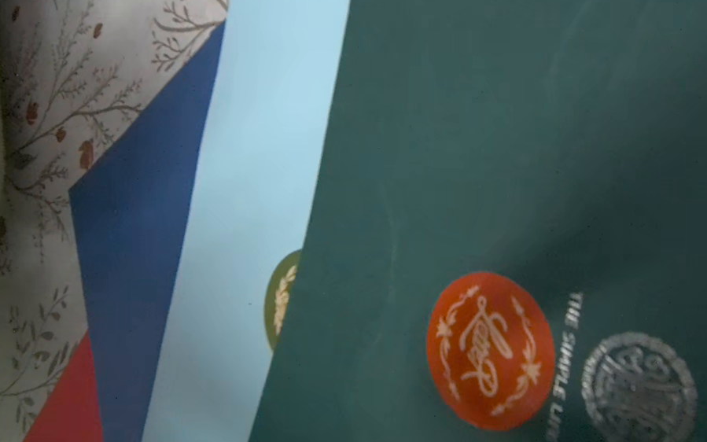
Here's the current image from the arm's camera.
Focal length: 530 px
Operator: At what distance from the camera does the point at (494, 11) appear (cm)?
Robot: 11.5 cm.
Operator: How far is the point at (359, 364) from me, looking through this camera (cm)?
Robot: 13.4 cm.
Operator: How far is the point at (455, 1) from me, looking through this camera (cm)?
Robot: 12.2 cm.
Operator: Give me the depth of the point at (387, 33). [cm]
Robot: 13.6 cm.
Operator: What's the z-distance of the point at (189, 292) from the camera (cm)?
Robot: 18.7 cm.
